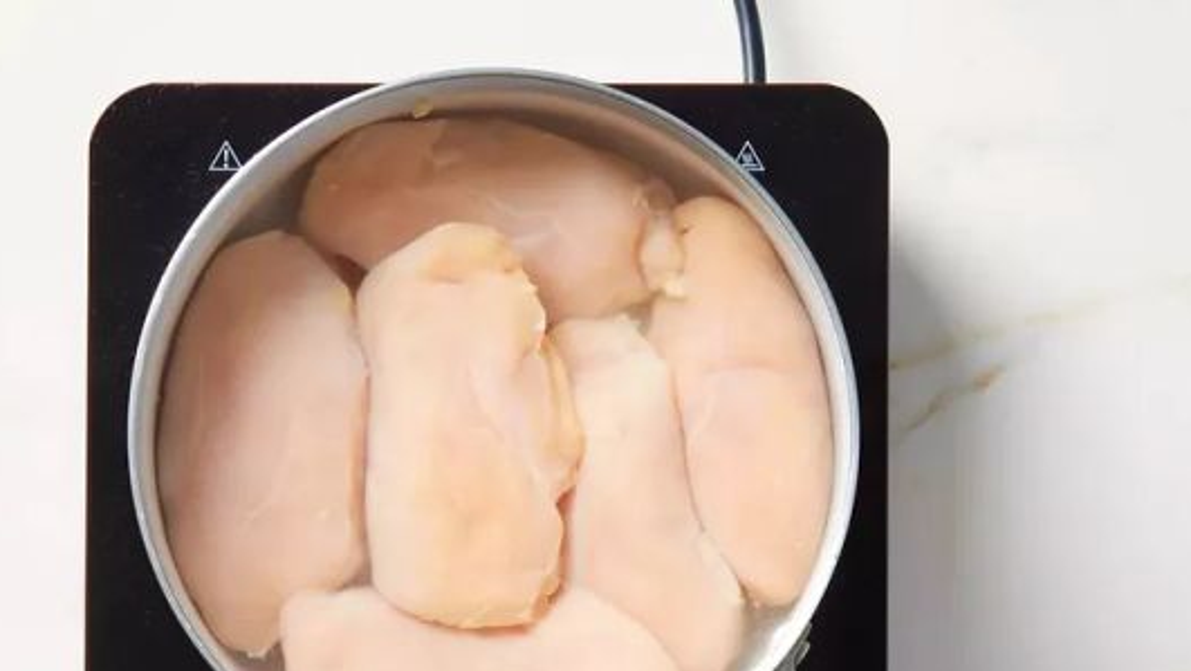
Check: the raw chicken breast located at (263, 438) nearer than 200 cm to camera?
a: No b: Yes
b: Yes
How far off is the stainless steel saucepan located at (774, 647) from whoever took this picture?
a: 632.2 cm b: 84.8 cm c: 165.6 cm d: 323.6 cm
b: 84.8 cm
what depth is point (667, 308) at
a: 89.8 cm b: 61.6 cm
a: 89.8 cm
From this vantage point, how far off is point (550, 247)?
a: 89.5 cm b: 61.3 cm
a: 89.5 cm
